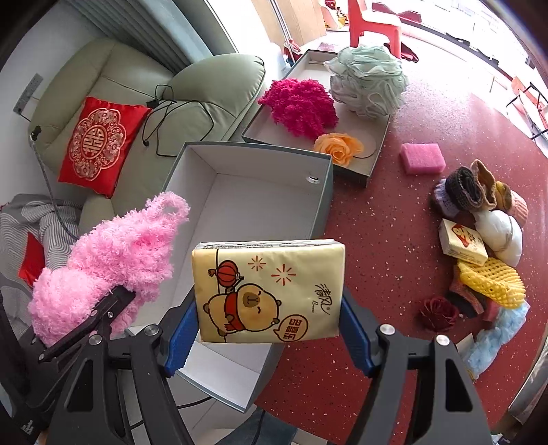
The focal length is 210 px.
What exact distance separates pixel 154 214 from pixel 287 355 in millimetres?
235

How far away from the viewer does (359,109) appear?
0.251 metres

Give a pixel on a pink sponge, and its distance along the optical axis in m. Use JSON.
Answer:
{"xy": [423, 157], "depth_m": 0.229}

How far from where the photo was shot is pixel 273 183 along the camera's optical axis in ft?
0.987

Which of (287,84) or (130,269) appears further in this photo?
(287,84)

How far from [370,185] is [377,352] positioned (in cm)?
25.4

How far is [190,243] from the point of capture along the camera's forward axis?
1.070 feet

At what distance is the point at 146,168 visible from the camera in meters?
0.554

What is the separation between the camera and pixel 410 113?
10.56 inches

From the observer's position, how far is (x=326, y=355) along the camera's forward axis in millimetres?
234

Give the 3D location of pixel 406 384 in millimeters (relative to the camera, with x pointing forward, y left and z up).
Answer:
(185, -189, -208)

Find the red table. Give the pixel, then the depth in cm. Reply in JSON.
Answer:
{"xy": [394, 240], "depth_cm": 24.1}

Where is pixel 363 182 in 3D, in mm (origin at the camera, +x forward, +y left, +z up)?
(257, -126, 68)

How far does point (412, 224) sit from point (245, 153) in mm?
239

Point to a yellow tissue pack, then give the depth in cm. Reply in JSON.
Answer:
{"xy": [269, 294], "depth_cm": 9.5}

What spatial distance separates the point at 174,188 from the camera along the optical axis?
0.863ft

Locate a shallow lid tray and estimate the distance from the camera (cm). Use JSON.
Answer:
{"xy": [365, 130], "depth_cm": 28.1}

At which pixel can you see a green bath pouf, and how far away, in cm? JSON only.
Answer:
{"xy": [370, 79], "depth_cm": 19.4}

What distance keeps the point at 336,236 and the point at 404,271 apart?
104 mm

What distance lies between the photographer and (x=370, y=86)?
200 millimetres

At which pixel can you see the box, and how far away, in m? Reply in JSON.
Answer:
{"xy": [247, 212], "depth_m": 0.310}

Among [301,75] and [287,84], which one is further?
[301,75]

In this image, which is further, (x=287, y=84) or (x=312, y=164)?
(x=287, y=84)
